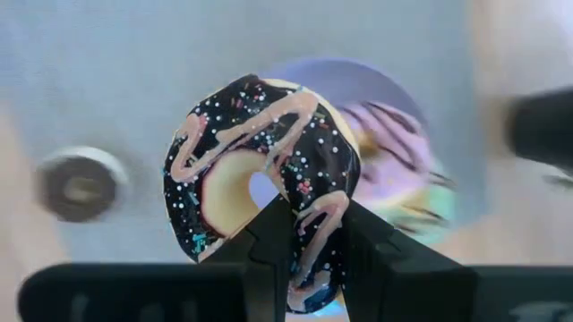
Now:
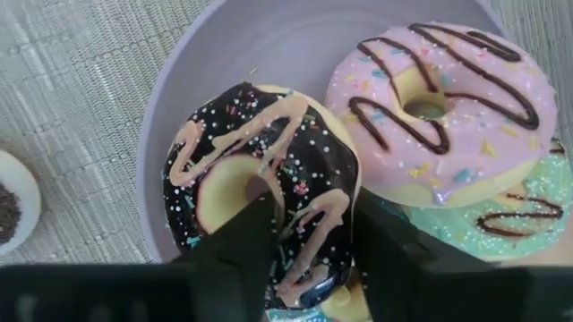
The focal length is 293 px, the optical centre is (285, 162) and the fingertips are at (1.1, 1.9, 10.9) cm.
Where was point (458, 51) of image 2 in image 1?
[387, 123]
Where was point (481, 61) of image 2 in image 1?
[397, 131]
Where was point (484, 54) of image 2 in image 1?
[399, 127]
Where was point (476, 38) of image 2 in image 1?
[397, 117]
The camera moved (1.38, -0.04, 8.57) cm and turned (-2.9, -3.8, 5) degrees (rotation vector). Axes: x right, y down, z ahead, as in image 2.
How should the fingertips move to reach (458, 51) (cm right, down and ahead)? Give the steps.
Match in image 1: (387, 123)
Lens distortion: small
With the camera's turn undone = (387, 123) rotated by (2.9, 3.8, -5) degrees = (406, 97)
Disparity in x = 406 − 458 = -52 px
Pixels from centre = 406 − 285 = 121 px
Depth = (focal length × move right − pixels from centre × move ahead) ÷ disparity = (293 × 1.38 − 121 × 8.57) ÷ (-52) = (404.34 − 1036.97) ÷ (-52) = -632.63 ÷ (-52) = 12.2 cm
Right of the camera = (x − centre x) × depth ÷ focal length = (458 − 285) × 12.2 ÷ 293 = 7.2 cm
Down from the camera = (y − centre y) × depth ÷ focal length = (51 − 162) × 12.2 ÷ 293 = -4.6 cm
From the fingertips = (right, down, depth) − fingertips = (7.2, -4.6, 12.2) − (1.1, 1.9, 10.9) = (6.1, -6.5, 1.3) cm
Would the fingertips close on that exact spot? no
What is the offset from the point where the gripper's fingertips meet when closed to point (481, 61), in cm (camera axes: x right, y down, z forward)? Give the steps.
Match in image 1: (397, 131)
Lens distortion: small
With the camera's turn undone = (397, 131) rotated by (2.9, 3.8, -5) degrees = (417, 104)
Disparity in x = 417 − 481 = -64 px
Pixels from centre = 417 − 285 = 132 px
Depth = (focal length × move right − pixels from centre × move ahead) ÷ disparity = (293 × 1.38 − 132 × 8.57) ÷ (-64) = (404.34 − 1131.24) ÷ (-64) = -726.9 ÷ (-64) = 11.4 cm
Right of the camera ≈ 7.8 cm
Down from the camera ≈ -4.0 cm
From the fingertips = (right, down, depth) − fingertips = (7.8, -4.0, 11.4) − (1.1, 1.9, 10.9) = (6.7, -5.9, 0.5) cm
Would the fingertips close on that exact spot? no
